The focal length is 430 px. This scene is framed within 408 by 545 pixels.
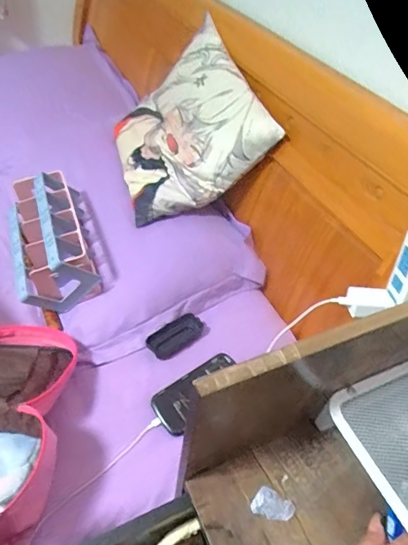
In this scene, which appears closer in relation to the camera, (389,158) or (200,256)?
(389,158)

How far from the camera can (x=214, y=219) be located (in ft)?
3.02

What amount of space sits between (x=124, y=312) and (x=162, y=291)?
8.8 centimetres

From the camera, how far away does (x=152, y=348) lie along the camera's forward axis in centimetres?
80.9

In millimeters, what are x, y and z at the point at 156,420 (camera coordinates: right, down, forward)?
(-79, 249, 717)

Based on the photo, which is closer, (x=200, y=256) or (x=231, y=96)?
(x=231, y=96)

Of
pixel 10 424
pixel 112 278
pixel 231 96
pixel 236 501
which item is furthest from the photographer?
pixel 112 278

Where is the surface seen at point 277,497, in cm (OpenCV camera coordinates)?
(7.7, 23.7, 45.0)

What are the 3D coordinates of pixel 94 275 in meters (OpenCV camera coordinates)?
(-0.210, 0.006, 0.820)

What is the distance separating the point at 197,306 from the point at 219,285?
6.2 centimetres

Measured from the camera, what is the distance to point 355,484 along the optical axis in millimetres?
472

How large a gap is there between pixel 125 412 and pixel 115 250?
13.44 inches

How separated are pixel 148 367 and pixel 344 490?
1.352 feet

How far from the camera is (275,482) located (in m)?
0.46

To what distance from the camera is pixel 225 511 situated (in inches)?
17.30

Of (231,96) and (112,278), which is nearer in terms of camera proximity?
(231,96)

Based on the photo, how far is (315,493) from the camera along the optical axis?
1.512ft

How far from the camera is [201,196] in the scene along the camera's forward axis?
890mm

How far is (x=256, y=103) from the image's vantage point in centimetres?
76.7

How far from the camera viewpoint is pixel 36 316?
83.8 cm

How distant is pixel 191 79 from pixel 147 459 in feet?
2.35

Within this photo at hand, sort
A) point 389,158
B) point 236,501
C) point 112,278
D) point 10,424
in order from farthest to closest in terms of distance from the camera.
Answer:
1. point 112,278
2. point 389,158
3. point 10,424
4. point 236,501

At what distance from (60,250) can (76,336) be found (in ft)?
0.57
